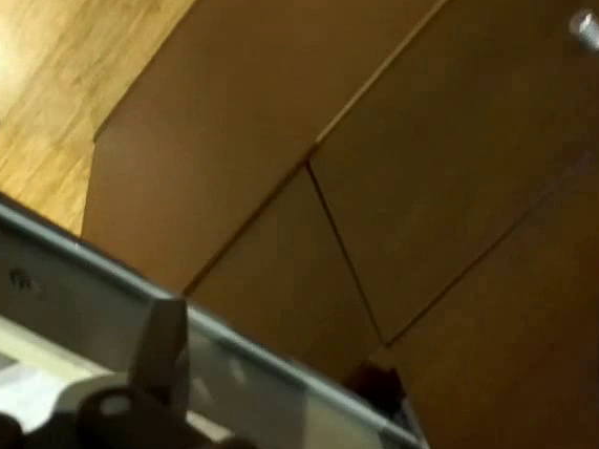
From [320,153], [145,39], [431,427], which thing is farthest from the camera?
[145,39]

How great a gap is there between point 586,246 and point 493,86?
13.3cm

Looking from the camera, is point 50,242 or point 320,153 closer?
point 50,242

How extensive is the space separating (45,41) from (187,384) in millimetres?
955

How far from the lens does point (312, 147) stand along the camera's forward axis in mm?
571

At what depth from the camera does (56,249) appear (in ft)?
0.947

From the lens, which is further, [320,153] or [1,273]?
[320,153]

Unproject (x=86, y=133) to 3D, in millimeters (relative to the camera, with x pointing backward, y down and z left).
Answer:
(-1078, -129, 303)

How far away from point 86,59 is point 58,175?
0.179 metres

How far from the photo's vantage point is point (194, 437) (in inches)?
4.19

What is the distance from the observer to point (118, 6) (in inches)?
39.52

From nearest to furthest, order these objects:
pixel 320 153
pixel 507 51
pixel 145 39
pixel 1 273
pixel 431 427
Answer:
pixel 1 273
pixel 431 427
pixel 507 51
pixel 320 153
pixel 145 39

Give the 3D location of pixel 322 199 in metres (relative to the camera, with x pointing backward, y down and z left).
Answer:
(-0.523, -0.017, -0.015)

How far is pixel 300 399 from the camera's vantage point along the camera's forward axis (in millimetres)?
339

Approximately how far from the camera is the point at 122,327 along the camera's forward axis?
0.926ft

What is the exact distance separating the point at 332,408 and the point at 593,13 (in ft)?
0.758

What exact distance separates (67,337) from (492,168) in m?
0.235

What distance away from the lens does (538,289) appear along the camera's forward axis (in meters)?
0.334

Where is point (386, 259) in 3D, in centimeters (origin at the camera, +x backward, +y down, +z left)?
(-42.8, 2.0, -4.7)

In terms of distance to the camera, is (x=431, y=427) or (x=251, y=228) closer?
(x=431, y=427)

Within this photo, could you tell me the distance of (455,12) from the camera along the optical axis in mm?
502

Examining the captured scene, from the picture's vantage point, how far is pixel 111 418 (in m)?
0.110

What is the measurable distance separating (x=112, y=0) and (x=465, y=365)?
0.813 meters
